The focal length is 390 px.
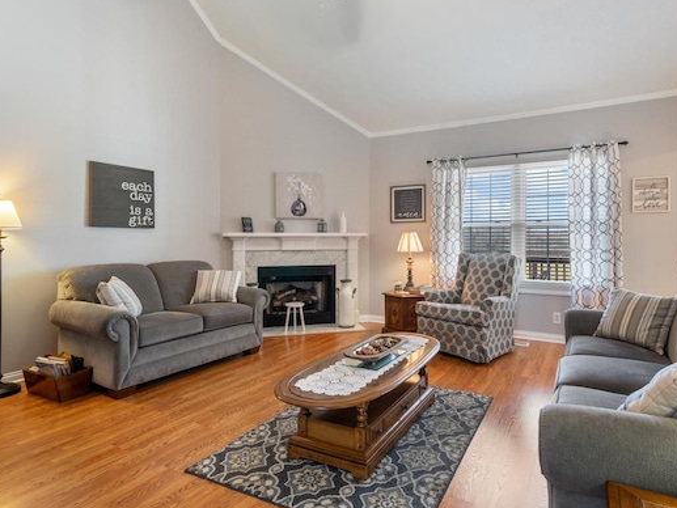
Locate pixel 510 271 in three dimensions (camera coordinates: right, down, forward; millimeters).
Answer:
(1831, 187, 4071)

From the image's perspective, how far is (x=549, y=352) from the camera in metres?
3.95

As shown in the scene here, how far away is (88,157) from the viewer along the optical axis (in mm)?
3743

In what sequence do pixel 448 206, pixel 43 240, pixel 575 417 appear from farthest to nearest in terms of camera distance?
1. pixel 448 206
2. pixel 43 240
3. pixel 575 417

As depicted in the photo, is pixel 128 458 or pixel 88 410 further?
pixel 88 410

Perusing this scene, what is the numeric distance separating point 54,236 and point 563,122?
520 centimetres

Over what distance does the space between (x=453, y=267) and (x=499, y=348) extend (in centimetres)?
132

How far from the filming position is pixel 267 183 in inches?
198

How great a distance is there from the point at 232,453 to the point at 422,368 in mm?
1243

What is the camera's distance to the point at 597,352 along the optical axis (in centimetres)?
230

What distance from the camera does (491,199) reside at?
15.7 feet

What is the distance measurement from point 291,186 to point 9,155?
106 inches

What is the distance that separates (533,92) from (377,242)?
106 inches

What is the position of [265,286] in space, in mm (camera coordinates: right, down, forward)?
(-918, 405, 5136)

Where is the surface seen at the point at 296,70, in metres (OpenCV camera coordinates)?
(-0.49, -2.21, 4.74)

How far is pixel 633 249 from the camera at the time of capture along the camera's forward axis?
3927 millimetres

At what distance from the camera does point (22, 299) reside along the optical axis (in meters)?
3.45

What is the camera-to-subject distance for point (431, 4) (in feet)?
10.8

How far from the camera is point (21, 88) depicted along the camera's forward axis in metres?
3.33

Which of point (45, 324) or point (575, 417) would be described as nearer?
point (575, 417)

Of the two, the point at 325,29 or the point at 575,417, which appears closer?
the point at 575,417

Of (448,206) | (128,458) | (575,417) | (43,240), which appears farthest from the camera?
(448,206)

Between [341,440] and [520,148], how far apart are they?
397cm
